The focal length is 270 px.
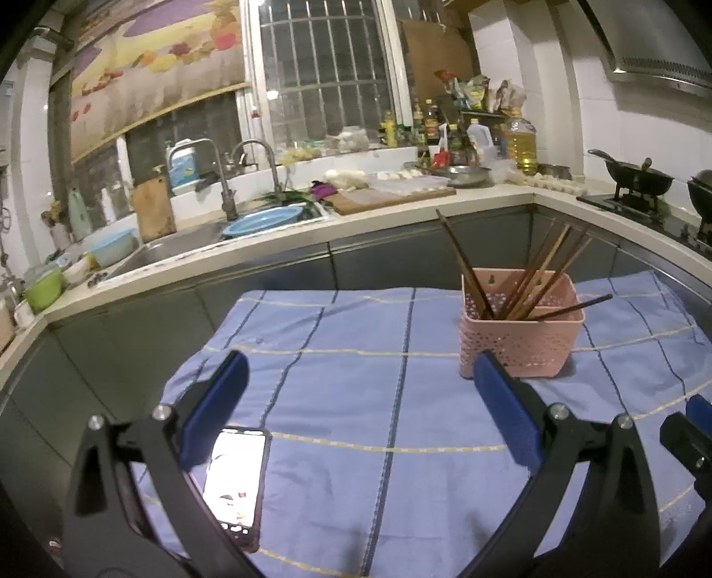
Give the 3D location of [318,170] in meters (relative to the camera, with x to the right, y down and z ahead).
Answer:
(-0.179, -0.469, 1.090)

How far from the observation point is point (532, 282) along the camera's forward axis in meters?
0.309

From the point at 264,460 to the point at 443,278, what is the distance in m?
0.722

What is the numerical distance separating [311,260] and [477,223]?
51.9 centimetres

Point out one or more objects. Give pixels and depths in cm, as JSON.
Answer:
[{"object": "kitchen counter", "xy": [401, 214], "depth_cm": 71.4}, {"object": "blue checked cloth", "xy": [356, 400], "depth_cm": 32.7}, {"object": "pink perforated basket", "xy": [521, 343], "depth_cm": 28.3}, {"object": "lit phone", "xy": [236, 485], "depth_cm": 22.1}]

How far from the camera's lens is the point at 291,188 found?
1075 millimetres

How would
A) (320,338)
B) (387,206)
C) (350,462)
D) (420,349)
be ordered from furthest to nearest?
(387,206) > (320,338) > (420,349) > (350,462)

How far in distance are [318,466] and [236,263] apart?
20.94 inches

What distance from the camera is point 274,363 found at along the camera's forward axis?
0.395m

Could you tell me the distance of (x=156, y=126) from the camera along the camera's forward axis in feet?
2.800

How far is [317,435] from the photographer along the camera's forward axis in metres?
0.286

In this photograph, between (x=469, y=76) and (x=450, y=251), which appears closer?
(x=450, y=251)

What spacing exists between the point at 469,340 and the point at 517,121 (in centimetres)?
108.2

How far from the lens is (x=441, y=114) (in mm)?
1122

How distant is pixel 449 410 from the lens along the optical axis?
0.296 meters

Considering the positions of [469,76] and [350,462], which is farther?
[469,76]

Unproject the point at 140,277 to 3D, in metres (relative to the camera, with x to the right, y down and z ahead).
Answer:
(-0.596, -0.009, 0.566)

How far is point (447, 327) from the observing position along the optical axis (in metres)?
0.432
